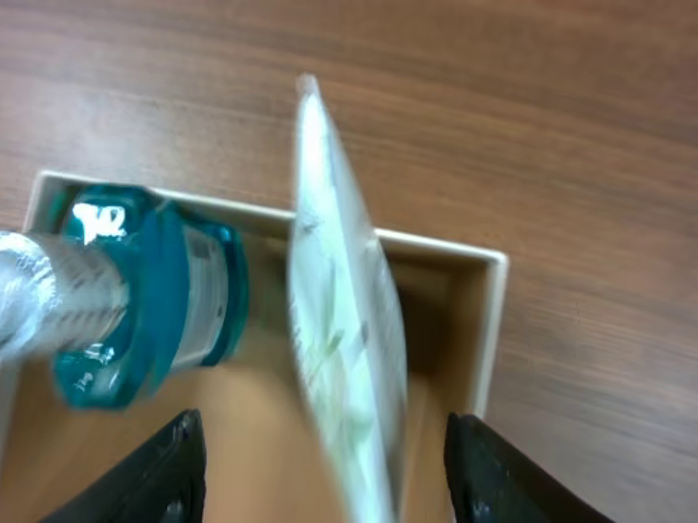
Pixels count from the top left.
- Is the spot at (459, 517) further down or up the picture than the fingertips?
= Down
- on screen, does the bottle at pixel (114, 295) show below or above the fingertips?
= Above
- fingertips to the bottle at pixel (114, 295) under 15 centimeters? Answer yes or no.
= Yes
